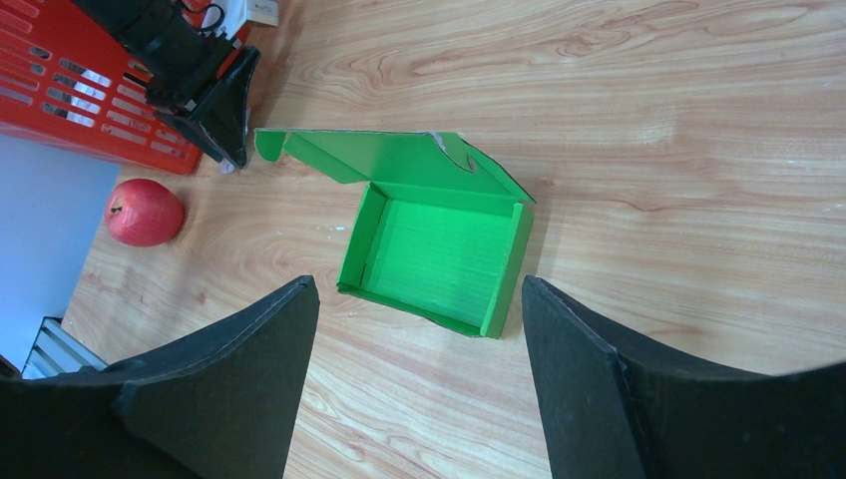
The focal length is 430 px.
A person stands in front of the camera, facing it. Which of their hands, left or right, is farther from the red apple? left
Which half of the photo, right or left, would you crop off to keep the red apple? right
